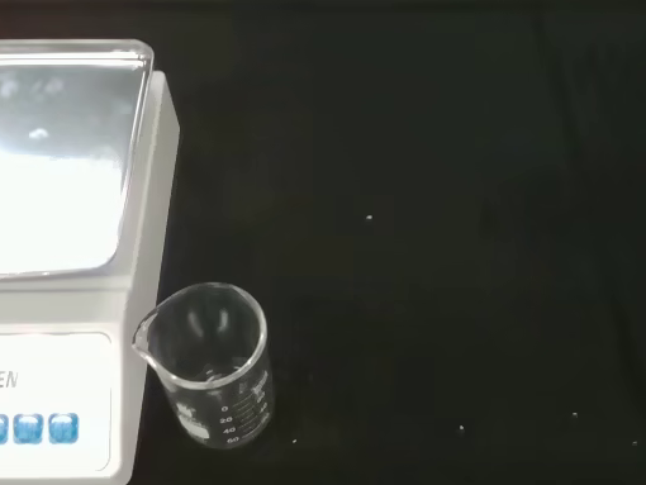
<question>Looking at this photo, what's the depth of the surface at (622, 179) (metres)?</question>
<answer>About 0.477 metres.</answer>
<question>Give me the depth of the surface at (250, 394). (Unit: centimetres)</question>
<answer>Somewhere near 34.3 centimetres.</answer>
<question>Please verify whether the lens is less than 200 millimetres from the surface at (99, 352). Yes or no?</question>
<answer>No.</answer>
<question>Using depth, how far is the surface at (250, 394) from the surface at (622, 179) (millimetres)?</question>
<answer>About 275 millimetres, straight-line.</answer>
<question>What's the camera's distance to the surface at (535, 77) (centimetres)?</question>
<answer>That's 52.9 centimetres.</answer>
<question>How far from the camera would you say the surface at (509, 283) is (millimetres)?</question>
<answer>Depth: 434 millimetres.</answer>
